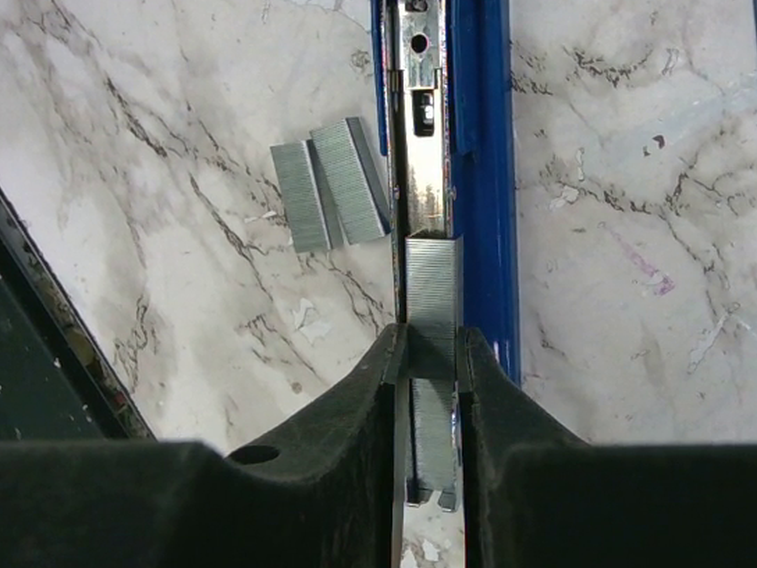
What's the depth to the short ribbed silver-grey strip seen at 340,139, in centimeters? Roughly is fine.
Depth: 17 centimeters.

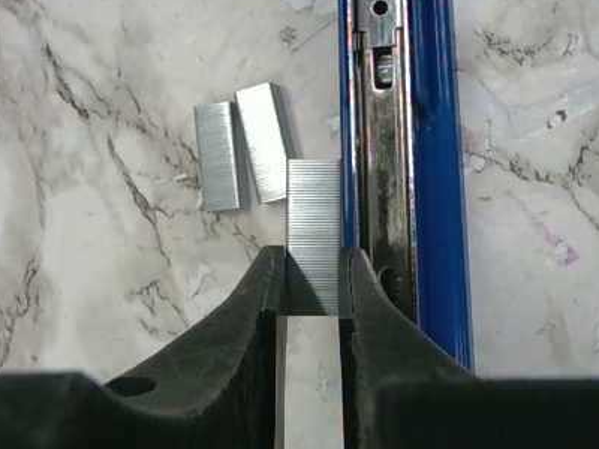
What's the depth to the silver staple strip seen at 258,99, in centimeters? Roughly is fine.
Depth: 20 centimeters.

